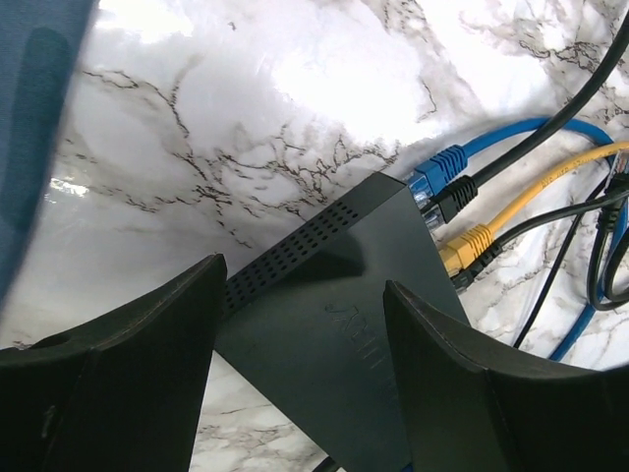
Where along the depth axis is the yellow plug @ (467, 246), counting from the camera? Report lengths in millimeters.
188 millimeters
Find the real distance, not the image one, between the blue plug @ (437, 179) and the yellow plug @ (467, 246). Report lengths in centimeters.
4.2 centimeters
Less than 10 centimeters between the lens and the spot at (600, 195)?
No
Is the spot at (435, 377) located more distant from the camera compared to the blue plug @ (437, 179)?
No
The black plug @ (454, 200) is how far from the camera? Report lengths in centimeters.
17.4 centimeters
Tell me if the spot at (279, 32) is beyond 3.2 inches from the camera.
Yes
